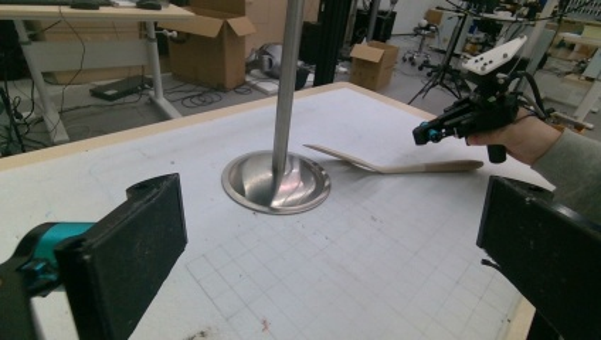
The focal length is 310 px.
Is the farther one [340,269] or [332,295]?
[340,269]

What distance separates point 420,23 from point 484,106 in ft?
12.144

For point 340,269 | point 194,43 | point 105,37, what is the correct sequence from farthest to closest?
point 194,43 > point 105,37 > point 340,269

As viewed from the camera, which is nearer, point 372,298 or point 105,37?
point 372,298

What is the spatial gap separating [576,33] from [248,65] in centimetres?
326.7

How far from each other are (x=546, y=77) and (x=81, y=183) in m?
4.492

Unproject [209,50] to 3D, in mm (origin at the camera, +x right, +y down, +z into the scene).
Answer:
(-659, -860, 2203)

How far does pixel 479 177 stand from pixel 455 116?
0.408 feet

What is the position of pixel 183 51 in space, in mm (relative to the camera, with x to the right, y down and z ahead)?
(-873, -881, 2281)

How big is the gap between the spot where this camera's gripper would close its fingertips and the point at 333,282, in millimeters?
212

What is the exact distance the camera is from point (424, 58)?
3498mm

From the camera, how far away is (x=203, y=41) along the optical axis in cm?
218.1

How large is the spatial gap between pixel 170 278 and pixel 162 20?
148.8 cm

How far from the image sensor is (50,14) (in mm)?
1188

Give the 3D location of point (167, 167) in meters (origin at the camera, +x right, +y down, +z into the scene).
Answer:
(-0.182, -0.003, 0.421)

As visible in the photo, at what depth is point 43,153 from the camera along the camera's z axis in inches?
16.41

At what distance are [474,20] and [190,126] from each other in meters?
3.967

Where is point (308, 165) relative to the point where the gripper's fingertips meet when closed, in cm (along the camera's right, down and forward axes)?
(0.1, -1.5, 34.5)

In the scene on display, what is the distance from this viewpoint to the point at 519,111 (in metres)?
0.424

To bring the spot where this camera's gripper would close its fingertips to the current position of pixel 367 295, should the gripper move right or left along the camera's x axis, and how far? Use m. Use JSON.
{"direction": "right", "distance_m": 0.054}

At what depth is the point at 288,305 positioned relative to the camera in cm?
27.3

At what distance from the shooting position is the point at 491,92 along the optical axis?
40.8 cm

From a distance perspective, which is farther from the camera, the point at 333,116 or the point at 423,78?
the point at 423,78

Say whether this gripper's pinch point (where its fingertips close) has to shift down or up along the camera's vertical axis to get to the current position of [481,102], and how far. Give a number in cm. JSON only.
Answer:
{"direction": "up", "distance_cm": 10.0}

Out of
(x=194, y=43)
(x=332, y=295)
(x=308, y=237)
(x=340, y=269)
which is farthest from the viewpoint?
(x=194, y=43)

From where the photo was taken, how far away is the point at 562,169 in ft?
1.362

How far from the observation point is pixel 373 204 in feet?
1.336
